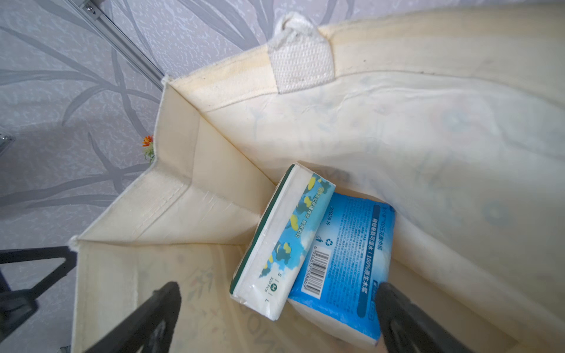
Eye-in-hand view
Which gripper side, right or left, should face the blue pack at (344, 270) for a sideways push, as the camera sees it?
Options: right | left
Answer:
right
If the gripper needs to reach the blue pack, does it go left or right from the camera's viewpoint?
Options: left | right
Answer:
right
